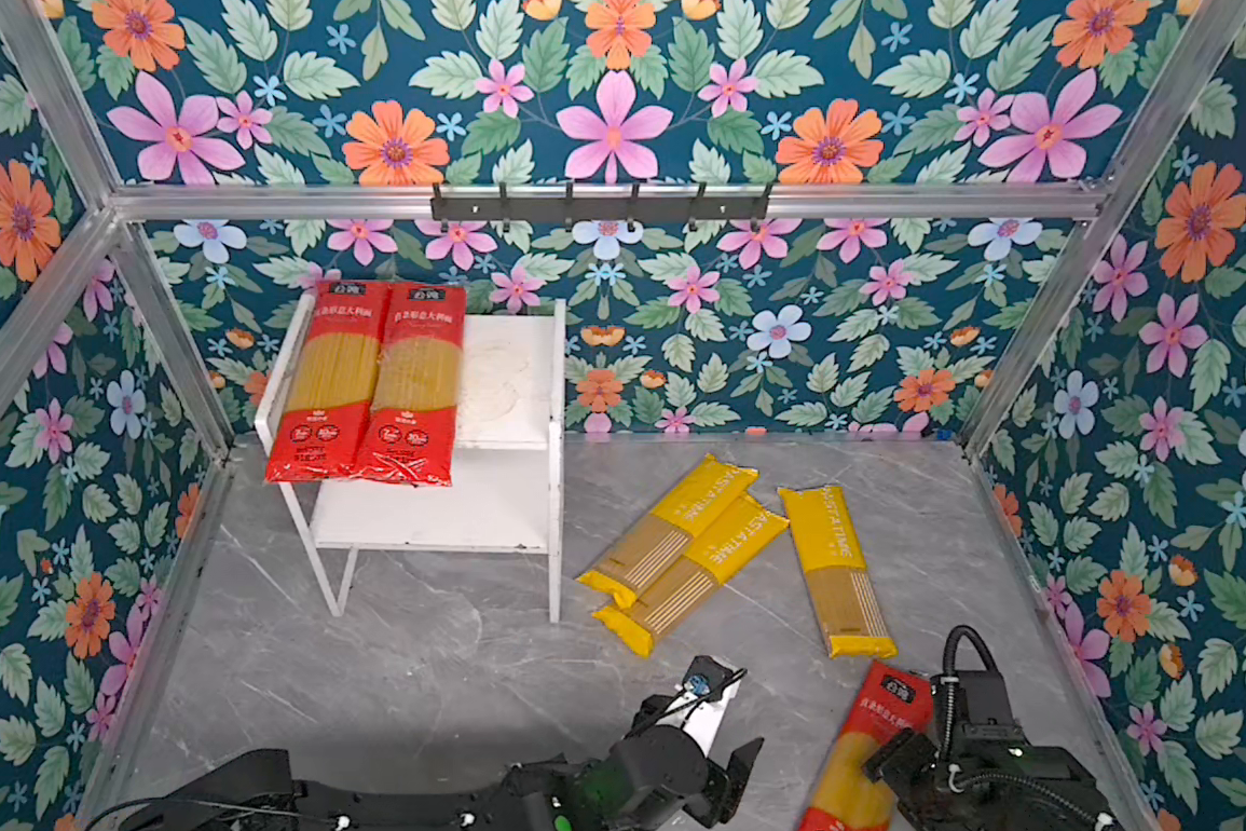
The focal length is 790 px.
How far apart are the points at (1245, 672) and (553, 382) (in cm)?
75.8
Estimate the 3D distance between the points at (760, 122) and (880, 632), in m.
0.625
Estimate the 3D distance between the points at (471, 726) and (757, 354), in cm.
65.8
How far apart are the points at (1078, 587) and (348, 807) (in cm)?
98.9
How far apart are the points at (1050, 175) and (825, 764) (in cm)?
74.3
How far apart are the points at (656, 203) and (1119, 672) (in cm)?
81.0
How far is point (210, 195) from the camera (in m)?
0.958
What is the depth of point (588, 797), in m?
0.609
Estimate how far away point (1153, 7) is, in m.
0.797
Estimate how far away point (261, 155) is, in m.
0.922
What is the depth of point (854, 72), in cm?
84.7
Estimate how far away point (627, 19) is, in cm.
80.3
